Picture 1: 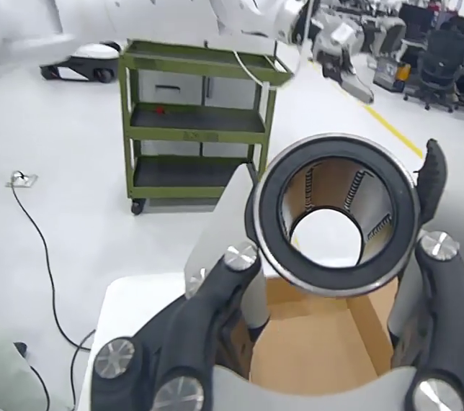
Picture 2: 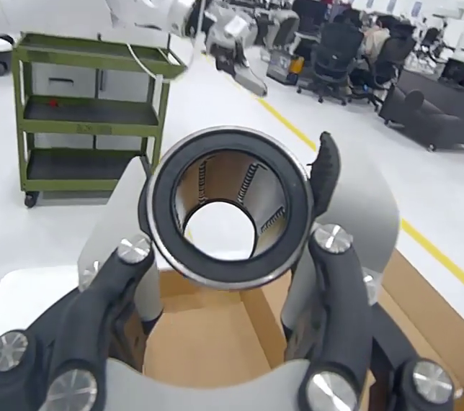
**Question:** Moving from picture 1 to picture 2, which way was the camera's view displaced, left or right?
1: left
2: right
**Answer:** 2: right

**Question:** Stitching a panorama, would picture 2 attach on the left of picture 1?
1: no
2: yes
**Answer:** 1: no

